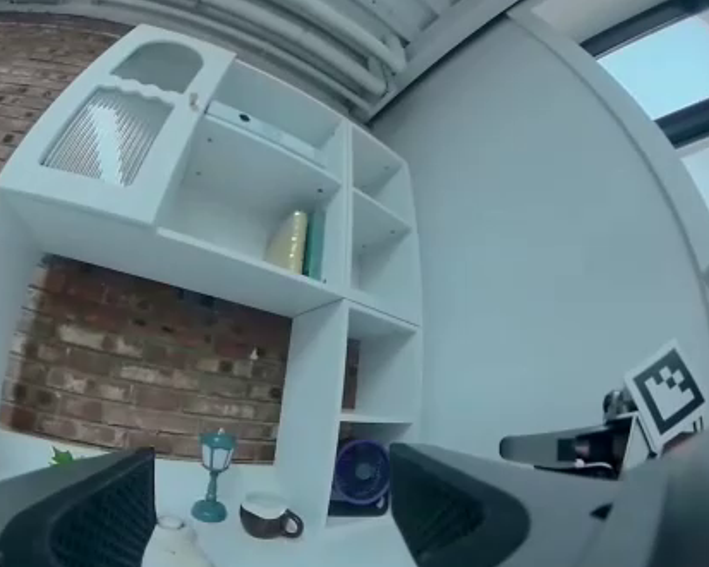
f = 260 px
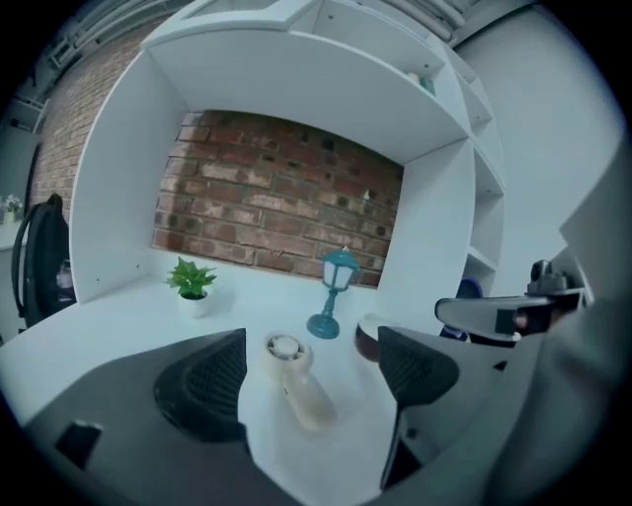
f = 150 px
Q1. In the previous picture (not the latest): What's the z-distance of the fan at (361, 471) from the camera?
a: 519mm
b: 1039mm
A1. a

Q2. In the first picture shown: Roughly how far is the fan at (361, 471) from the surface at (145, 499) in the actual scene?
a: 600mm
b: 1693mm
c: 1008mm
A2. a

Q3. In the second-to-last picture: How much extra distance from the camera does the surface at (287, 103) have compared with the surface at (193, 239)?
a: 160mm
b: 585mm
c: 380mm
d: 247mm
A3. c

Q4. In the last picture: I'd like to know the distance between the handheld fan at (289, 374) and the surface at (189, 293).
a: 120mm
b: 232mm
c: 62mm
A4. b

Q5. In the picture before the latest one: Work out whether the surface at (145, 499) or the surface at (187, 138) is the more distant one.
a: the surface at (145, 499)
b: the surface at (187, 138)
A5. b

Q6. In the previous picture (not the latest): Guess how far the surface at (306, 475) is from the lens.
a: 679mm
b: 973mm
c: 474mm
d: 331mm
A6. c

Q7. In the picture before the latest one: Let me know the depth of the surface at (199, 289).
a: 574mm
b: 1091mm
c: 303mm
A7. a

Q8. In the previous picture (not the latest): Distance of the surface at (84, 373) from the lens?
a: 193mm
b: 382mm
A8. b

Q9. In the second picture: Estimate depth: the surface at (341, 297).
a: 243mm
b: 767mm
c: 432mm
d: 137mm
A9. c

